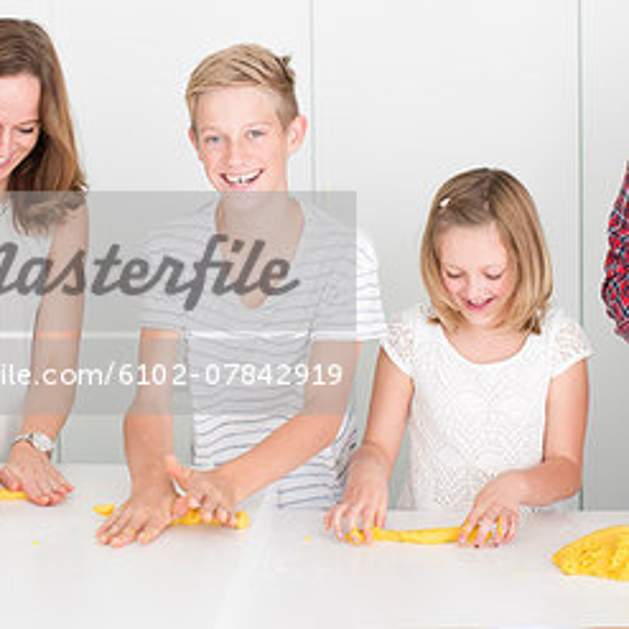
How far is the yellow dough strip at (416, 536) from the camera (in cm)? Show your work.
Edges: (344, 535), (510, 535)
Physical size ≈ 18.8 cm
Size in the image = 510 - 344 = 166 px
Focal length ≈ 1270 px
Depth = focal length · physical size / size in the image = 1270 · 18.8 / 166 = 143.8 cm
